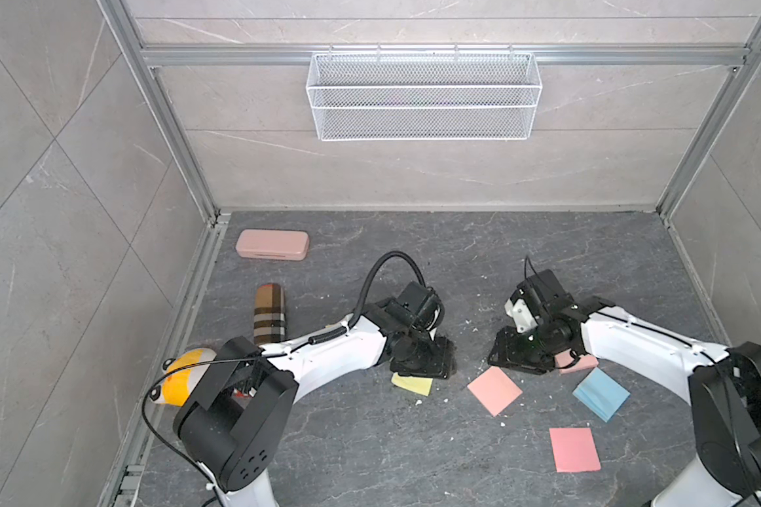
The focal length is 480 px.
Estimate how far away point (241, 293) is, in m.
1.071
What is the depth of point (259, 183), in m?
1.207
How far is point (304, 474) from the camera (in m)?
0.831
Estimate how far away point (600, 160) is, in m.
1.155
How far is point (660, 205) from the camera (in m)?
1.264
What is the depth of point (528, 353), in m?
0.799
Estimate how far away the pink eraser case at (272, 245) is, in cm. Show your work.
Edge pixels: (236, 245), (309, 245)
True span ≈ 17.5 cm
Apparent span = 309 - 236 = 73 px
Distance from the camera = focal length × true span / apparent span = 480 × 17.5 / 73 = 115.1 cm
